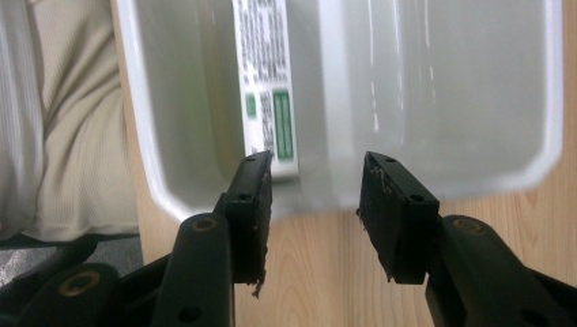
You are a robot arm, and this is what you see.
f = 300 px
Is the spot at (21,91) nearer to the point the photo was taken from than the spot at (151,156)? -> No.
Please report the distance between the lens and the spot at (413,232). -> 7.8 cm.
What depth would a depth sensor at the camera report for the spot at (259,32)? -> 15.2 cm.
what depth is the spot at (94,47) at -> 27.7 cm.
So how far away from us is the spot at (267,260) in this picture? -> 26.2 cm.
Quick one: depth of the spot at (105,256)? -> 83.1 cm.
